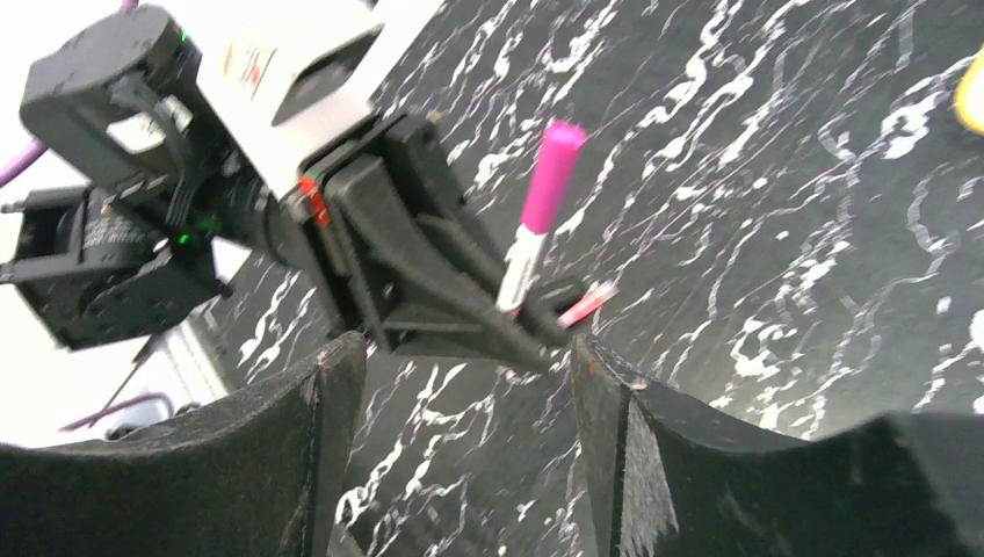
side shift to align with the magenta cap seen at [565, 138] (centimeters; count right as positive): +3.0
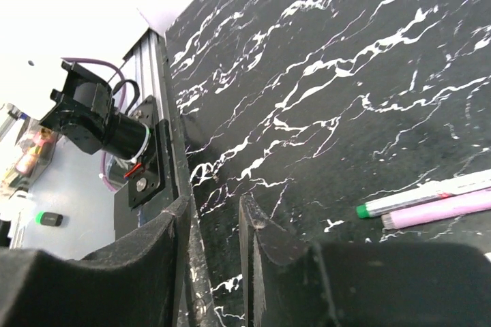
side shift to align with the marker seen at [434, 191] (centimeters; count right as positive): +13.6
